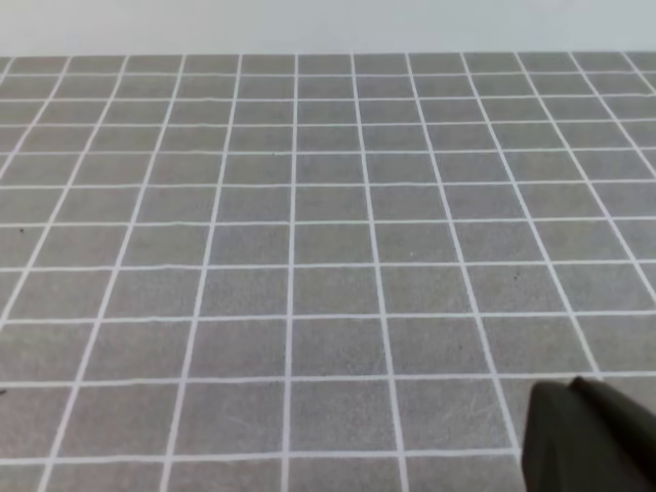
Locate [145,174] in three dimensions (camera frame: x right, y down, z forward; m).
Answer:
(-0.121, -0.063, 0.439)

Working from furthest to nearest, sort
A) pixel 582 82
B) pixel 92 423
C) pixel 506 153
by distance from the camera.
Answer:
pixel 582 82 > pixel 506 153 > pixel 92 423

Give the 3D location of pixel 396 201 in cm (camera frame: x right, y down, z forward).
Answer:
(5.4, -4.4, 43.1)

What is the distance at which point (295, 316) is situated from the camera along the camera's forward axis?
34.7 centimetres

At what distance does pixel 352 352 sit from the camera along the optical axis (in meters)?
0.33

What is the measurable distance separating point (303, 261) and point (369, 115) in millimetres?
191

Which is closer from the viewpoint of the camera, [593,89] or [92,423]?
[92,423]

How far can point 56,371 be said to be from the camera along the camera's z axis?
311 mm

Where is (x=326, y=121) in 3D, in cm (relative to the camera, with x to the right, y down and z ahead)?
(0.7, -11.6, 50.7)

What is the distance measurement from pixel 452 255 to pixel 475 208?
55 millimetres

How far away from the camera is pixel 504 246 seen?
40.1cm

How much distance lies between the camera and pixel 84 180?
16.93 inches

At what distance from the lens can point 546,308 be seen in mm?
361

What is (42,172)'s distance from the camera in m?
0.43

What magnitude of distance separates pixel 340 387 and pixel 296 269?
0.09m

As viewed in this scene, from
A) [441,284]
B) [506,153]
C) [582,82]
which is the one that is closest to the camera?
[441,284]

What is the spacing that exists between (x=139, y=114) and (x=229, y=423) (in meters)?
0.30

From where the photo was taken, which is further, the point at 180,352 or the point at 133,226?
the point at 133,226

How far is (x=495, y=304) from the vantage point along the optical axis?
14.23 inches

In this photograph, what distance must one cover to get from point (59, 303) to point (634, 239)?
35.8 cm

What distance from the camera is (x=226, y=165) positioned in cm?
45.4

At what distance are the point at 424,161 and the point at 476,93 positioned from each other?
0.13 metres

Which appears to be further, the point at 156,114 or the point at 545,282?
the point at 156,114
